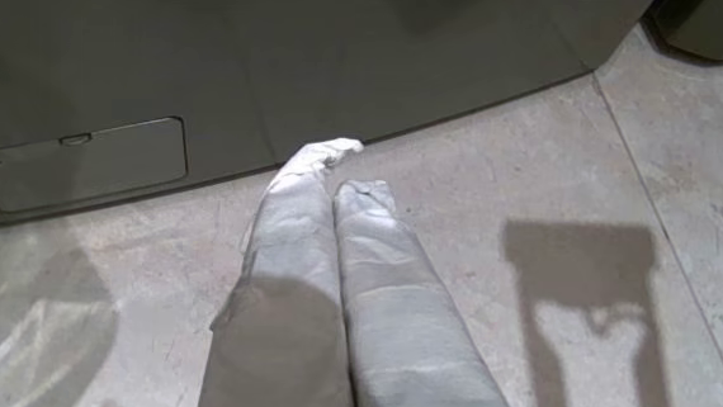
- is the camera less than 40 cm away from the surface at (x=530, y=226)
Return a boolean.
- False
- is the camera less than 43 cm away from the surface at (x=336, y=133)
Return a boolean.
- False
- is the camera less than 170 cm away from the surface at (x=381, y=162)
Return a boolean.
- True
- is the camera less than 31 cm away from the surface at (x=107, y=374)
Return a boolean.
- False
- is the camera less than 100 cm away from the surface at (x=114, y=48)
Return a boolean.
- True
